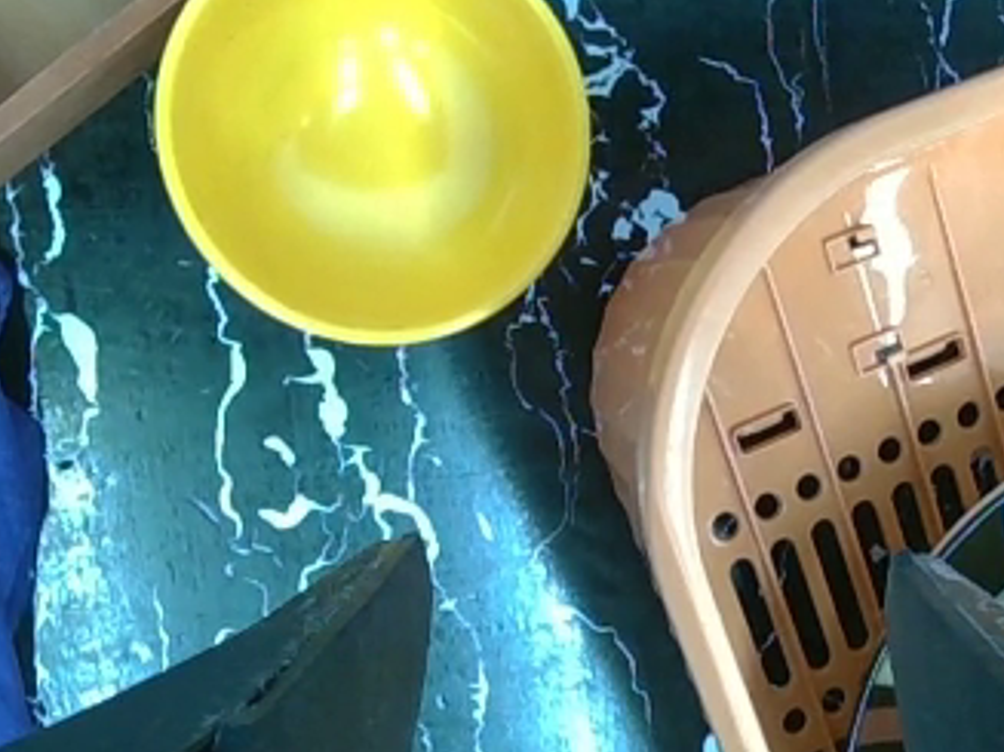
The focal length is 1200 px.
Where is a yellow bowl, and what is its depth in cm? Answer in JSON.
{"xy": [373, 99], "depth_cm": 33.9}
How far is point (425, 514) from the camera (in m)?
0.39
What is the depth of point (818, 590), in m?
0.42
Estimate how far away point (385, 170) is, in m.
0.34
